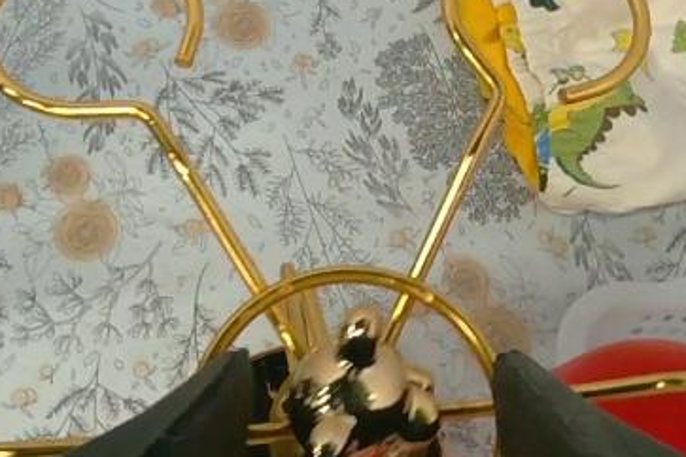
1. Where along the depth axis is the white basket at (679, 308), counting from the camera? Report lengths in cm.
around 37.6 centimetres
2. Which way should I jog the tool to line it up with the white basket at (679, 308), left or right?
right
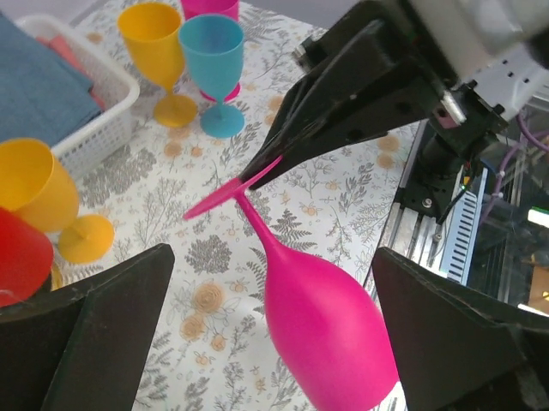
3. Where along the depth axis is the white basket at (88, 145), counting from the camera? Report lengths in cm.
around 45.8 centimetres
4. Which way should I jog the tool to line it up with the patterned cloth at (214, 360), left or right?
left
